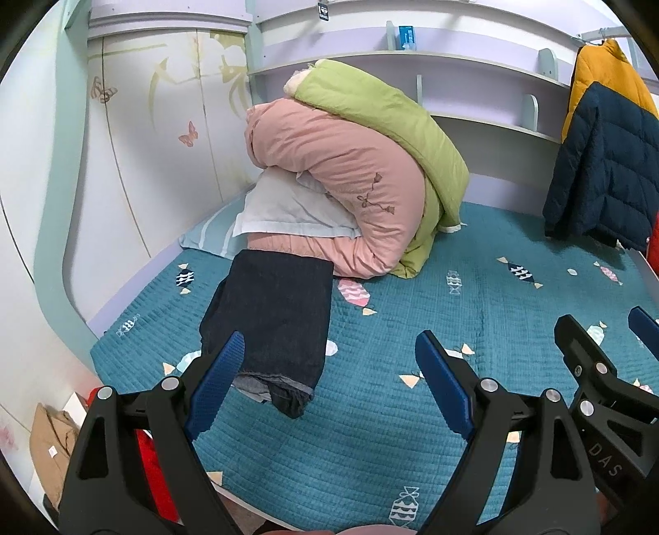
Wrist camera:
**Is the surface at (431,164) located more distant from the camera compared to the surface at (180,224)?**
No.

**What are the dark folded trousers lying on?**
They are lying on the teal bed cover, in front of the heap of bedding.

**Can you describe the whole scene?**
A bed with a teal patterned cover holds a pile of pink, green and white bedding and a pair of dark trousers. Pale curved shelves run along the wall behind it, and a yellow and navy puffy jacket hangs at the right. Black gripper arms with blue pads reach in from the bottom and right.

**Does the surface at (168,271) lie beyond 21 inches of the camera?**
Yes.

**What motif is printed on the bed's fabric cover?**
It has small candy-like or fish-like shapes, some of them striped or patterned.

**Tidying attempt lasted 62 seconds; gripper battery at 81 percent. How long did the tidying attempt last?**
62 seconds

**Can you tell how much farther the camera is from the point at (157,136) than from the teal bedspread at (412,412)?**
8.2 inches.

